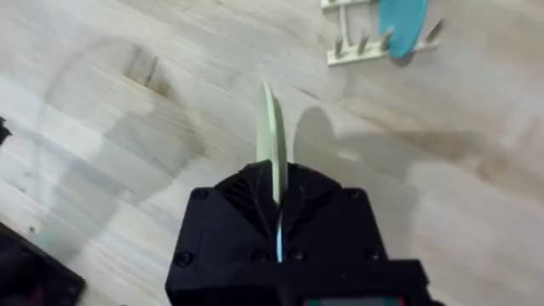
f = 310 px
depth of the dish rack seen at 365,49 (m) = 0.366
straight-line distance the point at 433,218 to the point at 82,263 (m) = 0.480
viewer distance to the point at 286,75 (m) = 0.398
depth of the point at 201,46 (m) = 0.419
